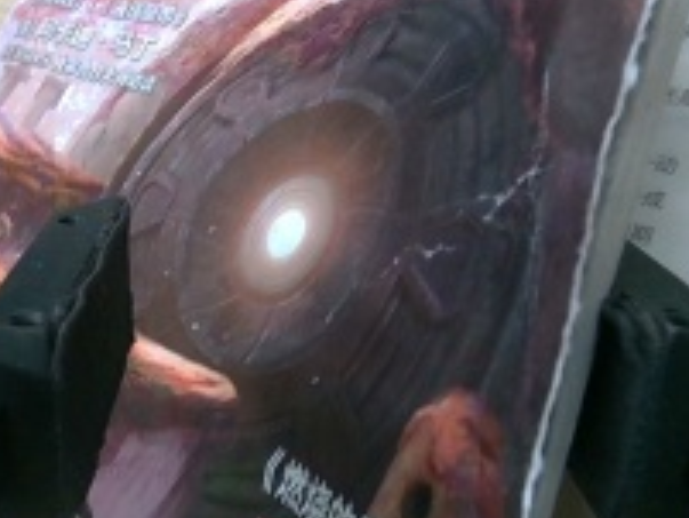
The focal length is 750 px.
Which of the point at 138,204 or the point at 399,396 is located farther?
the point at 138,204

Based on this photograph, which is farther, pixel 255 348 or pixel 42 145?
pixel 42 145

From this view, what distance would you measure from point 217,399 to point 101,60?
3.63 inches

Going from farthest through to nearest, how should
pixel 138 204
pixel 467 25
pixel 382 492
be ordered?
1. pixel 138 204
2. pixel 467 25
3. pixel 382 492

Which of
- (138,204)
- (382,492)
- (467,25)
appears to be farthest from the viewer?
(138,204)

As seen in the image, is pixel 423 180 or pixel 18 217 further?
pixel 18 217

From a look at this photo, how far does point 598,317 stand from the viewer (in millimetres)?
79

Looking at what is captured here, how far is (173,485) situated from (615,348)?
79 mm

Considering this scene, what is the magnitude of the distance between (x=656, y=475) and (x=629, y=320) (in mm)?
14

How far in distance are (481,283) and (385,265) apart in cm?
1.8

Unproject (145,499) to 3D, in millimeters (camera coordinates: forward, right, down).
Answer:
(127, -34, 41)

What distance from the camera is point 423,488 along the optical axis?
0.103 metres

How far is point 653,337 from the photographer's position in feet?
0.239

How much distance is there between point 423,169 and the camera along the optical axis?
12.3 cm

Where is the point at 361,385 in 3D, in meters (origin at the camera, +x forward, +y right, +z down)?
(0.112, 0.002, 0.018)

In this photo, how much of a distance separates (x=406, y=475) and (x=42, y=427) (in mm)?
53

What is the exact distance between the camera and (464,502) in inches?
3.89

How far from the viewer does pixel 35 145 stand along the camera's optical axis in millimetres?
170

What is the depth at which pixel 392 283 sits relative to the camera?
0.389 feet

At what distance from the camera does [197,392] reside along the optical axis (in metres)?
0.129

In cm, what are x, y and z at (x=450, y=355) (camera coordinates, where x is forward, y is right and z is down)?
(10.7, 1.4, 1.3)

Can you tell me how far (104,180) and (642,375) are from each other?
119 mm

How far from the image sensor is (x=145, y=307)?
0.137 metres
